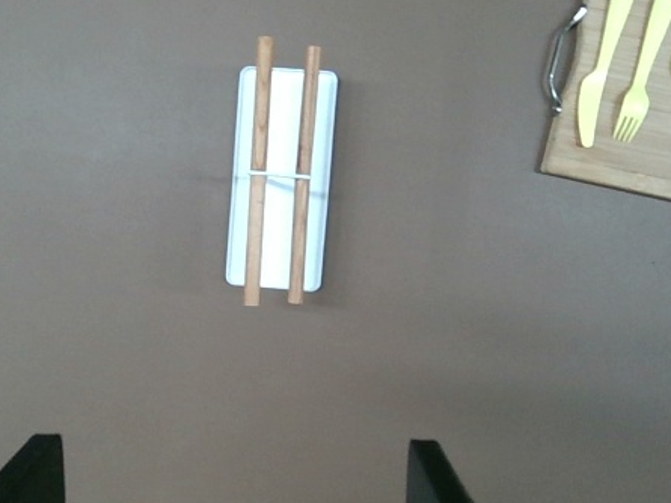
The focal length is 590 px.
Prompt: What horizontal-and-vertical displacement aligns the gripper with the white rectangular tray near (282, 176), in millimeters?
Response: 19 right, then 99 up

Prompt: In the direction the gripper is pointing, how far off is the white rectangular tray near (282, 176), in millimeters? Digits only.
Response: 406

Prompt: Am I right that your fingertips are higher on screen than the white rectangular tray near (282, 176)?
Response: no

